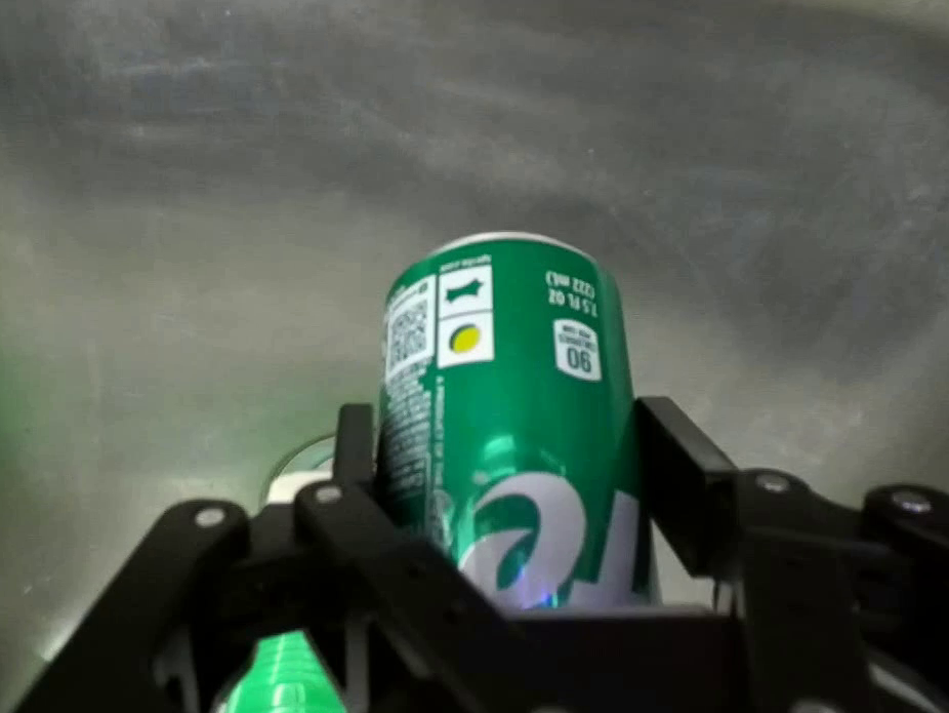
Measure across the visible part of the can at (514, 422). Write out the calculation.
Physical size ≈ 5.0 cm
Edges: (380, 430), (633, 415)
Size in pixels = √((633 − 380)² + (430 − 415)²) = 253 px
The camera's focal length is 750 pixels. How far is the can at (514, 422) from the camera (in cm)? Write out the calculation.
Depth = focal length × physical size ÷ size in pixels = 750 × 5.0 ÷ 253 = 14.8 cm
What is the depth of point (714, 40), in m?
0.209
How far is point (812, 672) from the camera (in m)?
0.075
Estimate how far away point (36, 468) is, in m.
0.329
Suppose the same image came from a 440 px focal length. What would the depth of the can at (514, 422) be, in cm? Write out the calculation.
Depth = focal length × physical size ÷ size in pixels = 440 × 5.0 ÷ 253 = 8.7 cm
